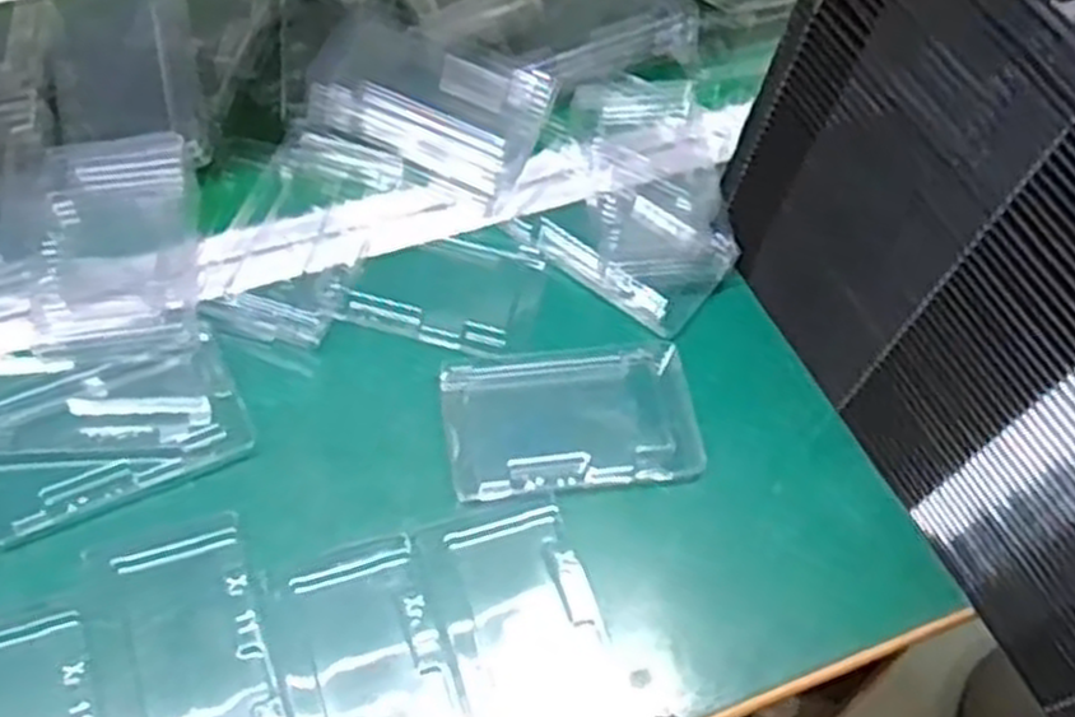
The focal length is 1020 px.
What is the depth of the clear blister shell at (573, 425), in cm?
53.1
